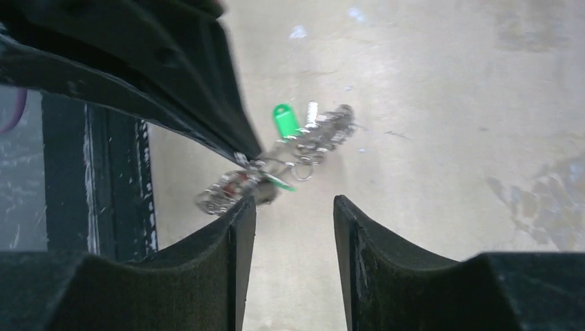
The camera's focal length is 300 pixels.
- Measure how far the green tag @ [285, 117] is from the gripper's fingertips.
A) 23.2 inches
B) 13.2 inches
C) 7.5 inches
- C)
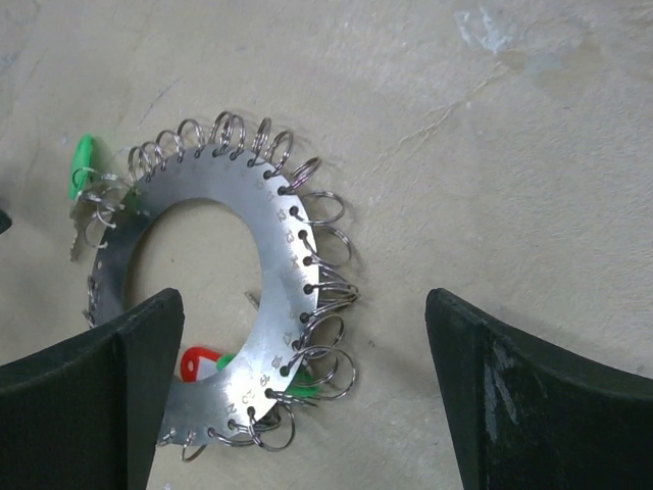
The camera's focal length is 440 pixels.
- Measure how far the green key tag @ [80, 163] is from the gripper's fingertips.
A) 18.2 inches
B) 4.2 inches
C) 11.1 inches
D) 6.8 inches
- D)
